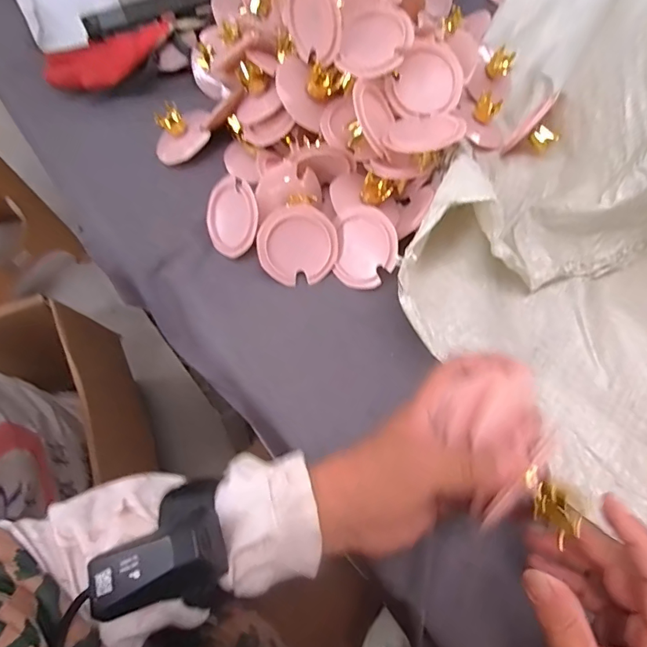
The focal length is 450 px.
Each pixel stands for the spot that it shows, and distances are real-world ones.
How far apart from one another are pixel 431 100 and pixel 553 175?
157mm

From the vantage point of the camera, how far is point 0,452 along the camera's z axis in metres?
0.517

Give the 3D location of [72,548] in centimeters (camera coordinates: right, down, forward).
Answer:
(-14.4, 12.9, 25.7)

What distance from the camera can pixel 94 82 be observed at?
567 mm

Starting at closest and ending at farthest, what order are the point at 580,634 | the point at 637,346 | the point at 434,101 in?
the point at 580,634
the point at 637,346
the point at 434,101

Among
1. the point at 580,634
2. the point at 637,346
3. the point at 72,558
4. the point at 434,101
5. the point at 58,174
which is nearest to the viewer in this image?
the point at 580,634

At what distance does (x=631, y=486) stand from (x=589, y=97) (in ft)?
1.229

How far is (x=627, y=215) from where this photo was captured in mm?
422

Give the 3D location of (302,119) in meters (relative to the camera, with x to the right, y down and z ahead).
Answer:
(-0.020, -0.205, 0.461)

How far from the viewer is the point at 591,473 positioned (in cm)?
35.3

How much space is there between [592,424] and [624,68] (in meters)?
0.326

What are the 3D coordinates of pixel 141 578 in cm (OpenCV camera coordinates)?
(-8.8, 12.4, 21.5)

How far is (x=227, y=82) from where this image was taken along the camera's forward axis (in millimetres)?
493

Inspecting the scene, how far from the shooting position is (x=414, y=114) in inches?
17.62

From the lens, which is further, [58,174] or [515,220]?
[58,174]

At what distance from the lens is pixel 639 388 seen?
390mm

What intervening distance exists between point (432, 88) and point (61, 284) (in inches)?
50.14

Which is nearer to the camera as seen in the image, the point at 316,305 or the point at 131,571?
the point at 131,571

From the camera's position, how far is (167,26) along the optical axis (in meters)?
0.581

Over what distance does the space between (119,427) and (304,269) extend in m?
0.805

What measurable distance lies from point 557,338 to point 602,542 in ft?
0.708

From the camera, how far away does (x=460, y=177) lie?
380 millimetres

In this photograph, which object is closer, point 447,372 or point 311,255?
point 447,372
